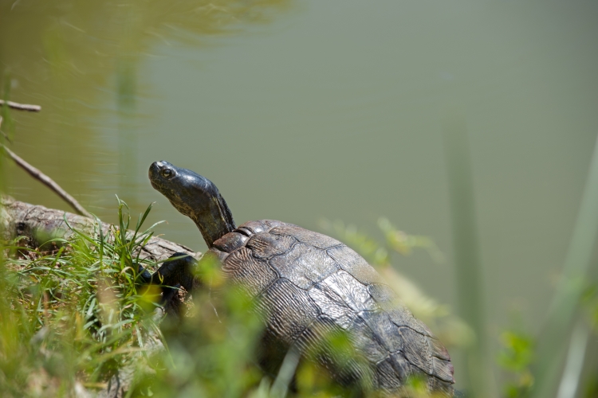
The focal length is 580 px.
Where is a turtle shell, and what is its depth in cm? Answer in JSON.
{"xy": [332, 303], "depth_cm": 33.5}
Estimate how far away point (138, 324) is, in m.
0.333
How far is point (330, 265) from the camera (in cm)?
36.2
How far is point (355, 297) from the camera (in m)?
0.341
